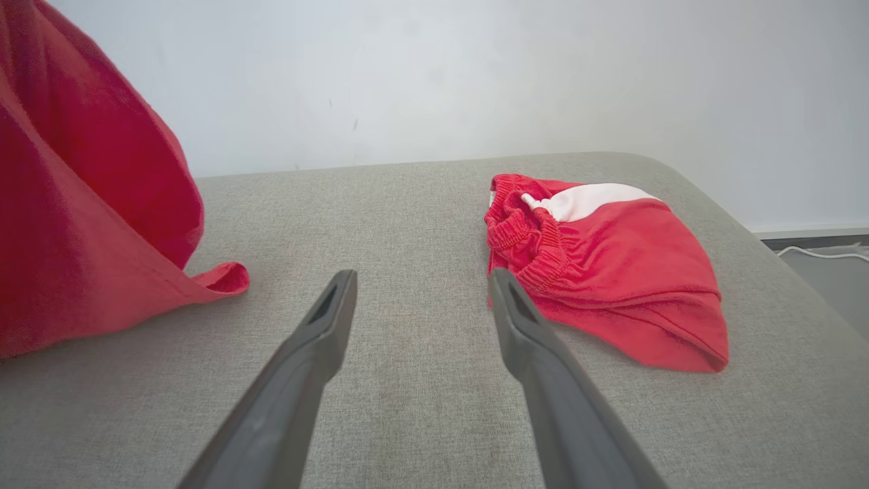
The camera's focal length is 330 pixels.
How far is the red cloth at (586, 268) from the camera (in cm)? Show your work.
True size ≈ 14.6 cm
Opposite edges: (490, 250), (720, 295)
Apparent size = √((720 − 490)² + (295 − 250)²) = 234 px
Depth = focal length × true size / apparent size = 330 × 14.6 / 234 = 20.6 cm
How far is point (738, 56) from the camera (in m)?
0.48
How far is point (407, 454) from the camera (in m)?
0.17
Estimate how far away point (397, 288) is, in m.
0.25
